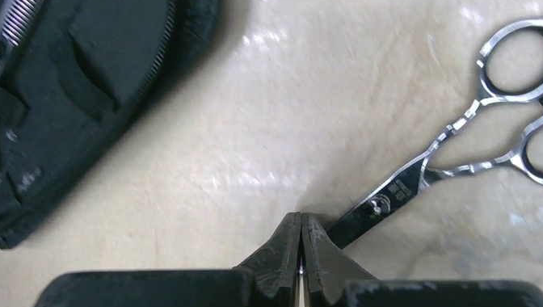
Looking at this photo, what's the depth of the spot at <391, 63> in m?

0.122

How far is the spot at <493, 114> from me, looking through this camera in m?

0.114

If I'm looking through this camera, how far away is the spot at <20, 15> in m?

0.163

What is the distance between the camera and the spot at <345, 179> in m?

0.140

The spot at <511, 237> — depth in m?

0.122

